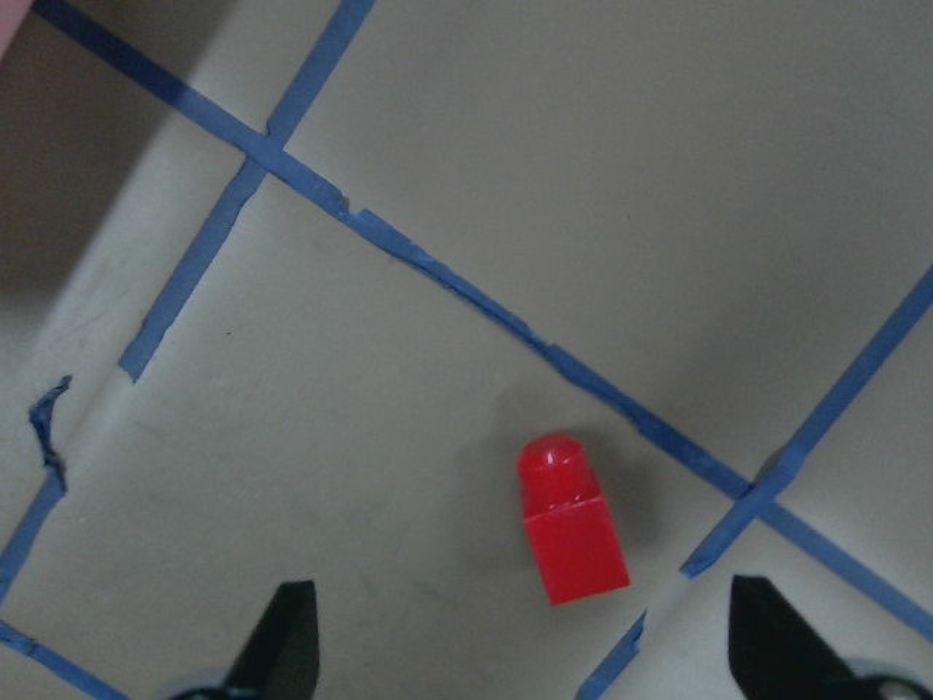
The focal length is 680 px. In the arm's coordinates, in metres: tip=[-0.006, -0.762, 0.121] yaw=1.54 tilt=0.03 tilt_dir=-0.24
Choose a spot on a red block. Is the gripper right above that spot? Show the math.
Red block: pixel (569, 521)
Spot straight below the gripper: (501, 453)
Gap right in the image ~ 0.024 m
Gap up in the image ~ -0.017 m
Image right, in the arm's axes = (cos(yaw), sin(yaw)) = (cos(1.54), sin(1.54)) = (0.031, 1.000)
Image up, in the arm's axes = (-sin(yaw), cos(yaw)) = (-1.000, 0.031)
Move = gap right * image right + gap up * image up = 0.024 * (0.031, 1.000) + (-0.017) * (-1.000, 0.031) = (0.018, 0.023) m
Goal = tip + move = (-0.006, -0.762) + (0.018, 0.023) = (0.012, -0.739) m
Distance to move = sqrt(0.018**2 + 0.023**2) = 0.029 m
Lined up (within 0.02 m)? 0.029 >= 0.02, so no
